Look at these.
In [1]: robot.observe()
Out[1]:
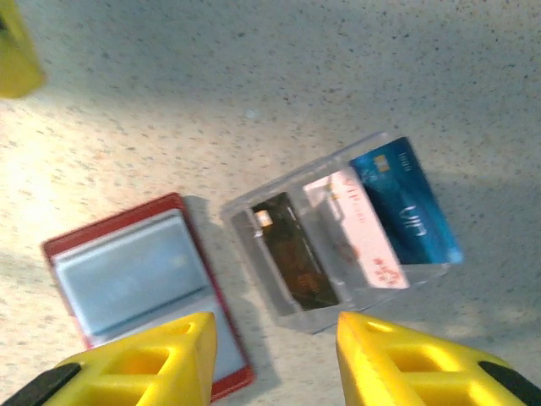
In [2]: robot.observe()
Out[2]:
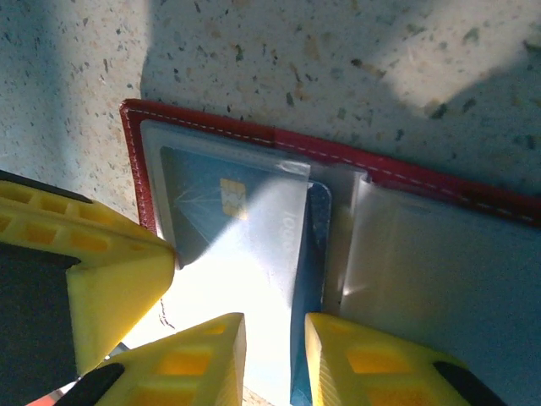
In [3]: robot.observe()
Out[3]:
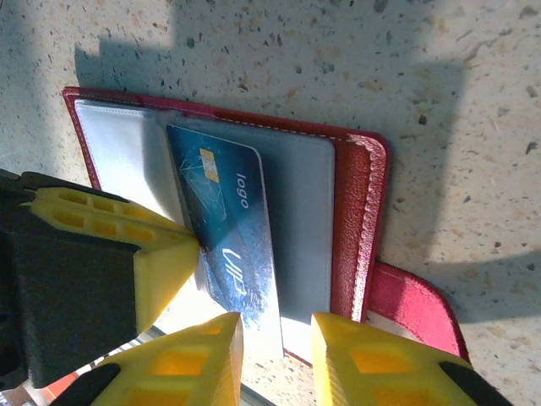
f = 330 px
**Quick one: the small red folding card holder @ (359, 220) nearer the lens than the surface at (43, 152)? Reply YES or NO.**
YES

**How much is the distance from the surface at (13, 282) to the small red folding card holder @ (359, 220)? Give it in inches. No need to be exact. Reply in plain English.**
From the surface at (13, 282) to the small red folding card holder @ (359, 220) it is 4 in.

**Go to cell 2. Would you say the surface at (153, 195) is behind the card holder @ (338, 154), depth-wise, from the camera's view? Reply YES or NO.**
YES

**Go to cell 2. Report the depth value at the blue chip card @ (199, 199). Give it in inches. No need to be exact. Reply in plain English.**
The range from the camera to the blue chip card @ (199, 199) is 4 in.

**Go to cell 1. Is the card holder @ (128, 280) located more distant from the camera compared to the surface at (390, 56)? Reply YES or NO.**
NO

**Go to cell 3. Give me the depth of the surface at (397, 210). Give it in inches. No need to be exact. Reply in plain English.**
The distance from the camera to the surface at (397, 210) is 4 in.

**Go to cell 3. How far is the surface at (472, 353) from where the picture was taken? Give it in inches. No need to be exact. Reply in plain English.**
The z-distance from the camera to the surface at (472, 353) is 4 in.

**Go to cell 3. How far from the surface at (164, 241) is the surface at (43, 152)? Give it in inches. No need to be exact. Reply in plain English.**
A straight line from the surface at (43, 152) to the surface at (164, 241) would be 6 in long.

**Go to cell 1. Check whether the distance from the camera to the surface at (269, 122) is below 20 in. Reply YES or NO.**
YES

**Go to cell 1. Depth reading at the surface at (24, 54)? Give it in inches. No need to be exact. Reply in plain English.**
In camera coordinates, the surface at (24, 54) has a depth of 5 in.

